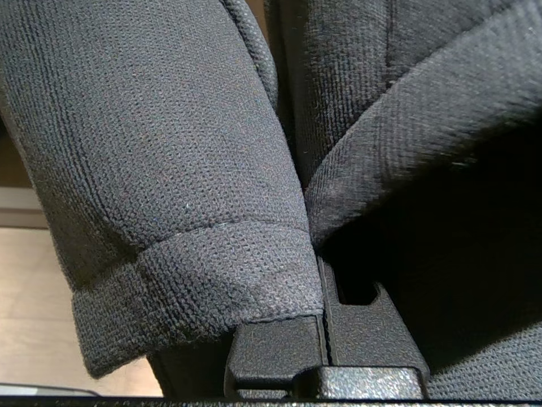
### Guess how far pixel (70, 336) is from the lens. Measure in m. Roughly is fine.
0.75m

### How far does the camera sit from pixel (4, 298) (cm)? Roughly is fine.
80cm

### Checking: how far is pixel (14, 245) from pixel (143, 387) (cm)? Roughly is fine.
52cm

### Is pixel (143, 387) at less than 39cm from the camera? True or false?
false

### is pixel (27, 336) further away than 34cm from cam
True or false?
true

